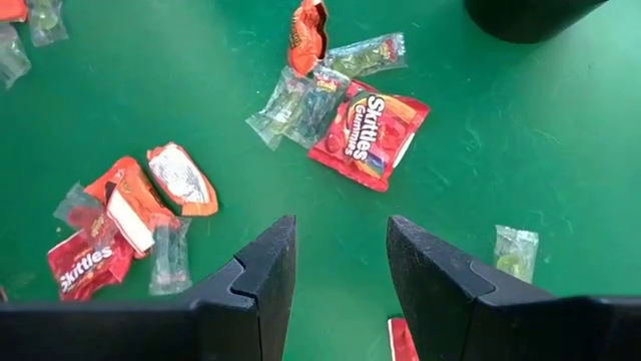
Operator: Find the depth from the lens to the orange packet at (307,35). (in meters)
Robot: 0.303 m
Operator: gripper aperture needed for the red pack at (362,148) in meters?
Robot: 0.069 m
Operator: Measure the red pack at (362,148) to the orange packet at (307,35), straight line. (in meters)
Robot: 0.118 m
